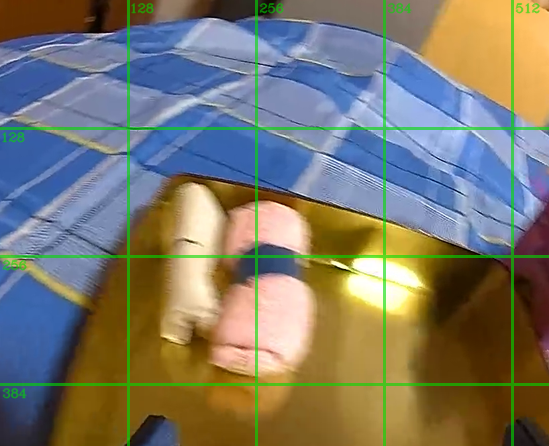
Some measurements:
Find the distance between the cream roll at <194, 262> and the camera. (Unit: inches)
9.2 inches

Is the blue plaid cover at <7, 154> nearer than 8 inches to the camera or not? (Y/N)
N

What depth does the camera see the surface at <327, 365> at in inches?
9.8 inches

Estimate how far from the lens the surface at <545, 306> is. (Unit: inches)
9.7 inches

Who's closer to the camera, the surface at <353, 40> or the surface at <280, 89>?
the surface at <280, 89>

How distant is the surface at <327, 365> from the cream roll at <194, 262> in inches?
4.2 inches

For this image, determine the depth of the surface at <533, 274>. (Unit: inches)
10.6 inches

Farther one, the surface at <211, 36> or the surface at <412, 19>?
the surface at <412, 19>

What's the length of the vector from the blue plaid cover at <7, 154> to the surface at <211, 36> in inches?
17.9 inches

